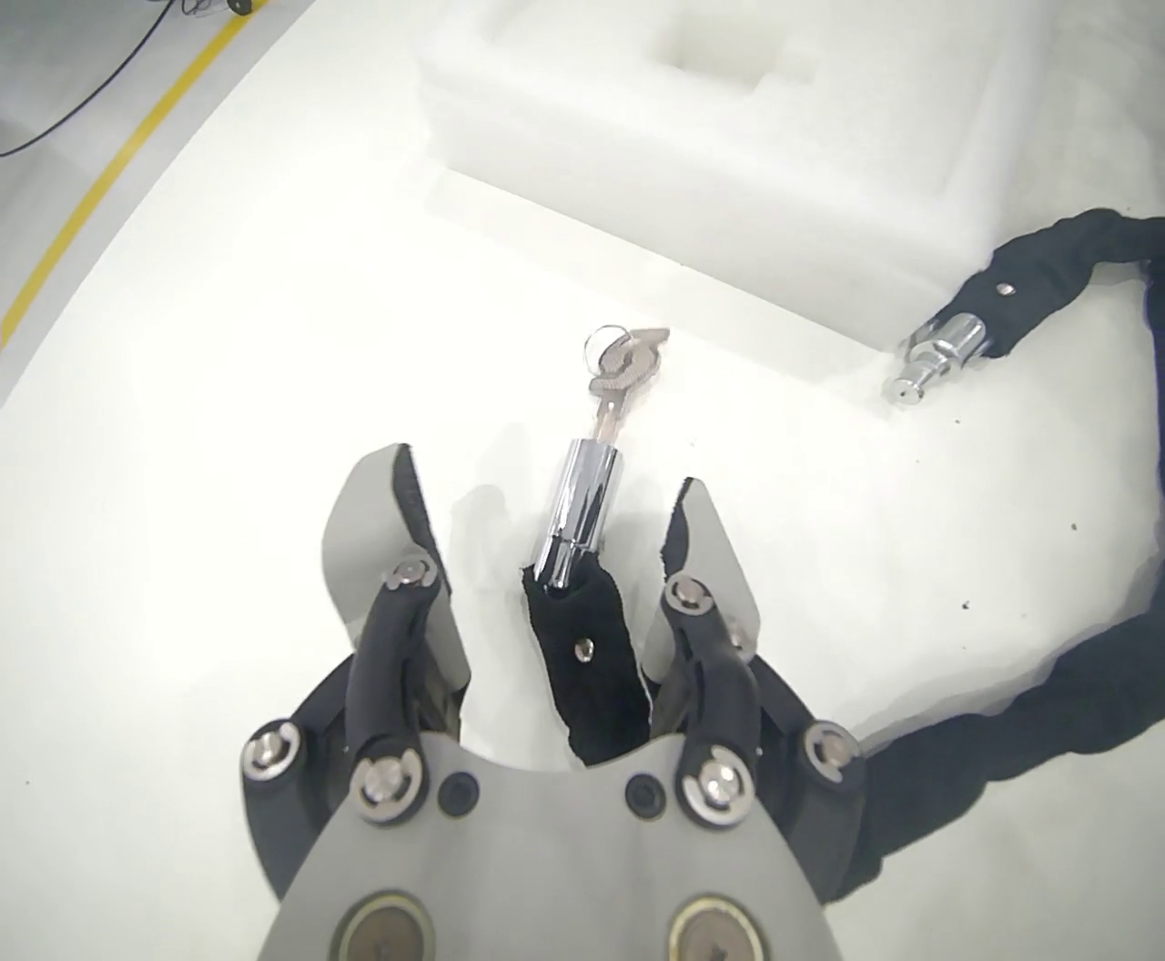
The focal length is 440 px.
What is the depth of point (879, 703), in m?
0.135
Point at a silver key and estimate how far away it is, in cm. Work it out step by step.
Pixel: (629, 361)
Edge pixels: (599, 364), (637, 388)
Size in the image = √((637 - 599)² + (388 - 364)²) = 45 px
Real size ≈ 1.7 cm
Depth = focal length · real size / size in the image = 440 · 1.7 / 45 = 16.6 cm
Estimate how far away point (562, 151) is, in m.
0.151
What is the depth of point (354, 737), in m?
0.063
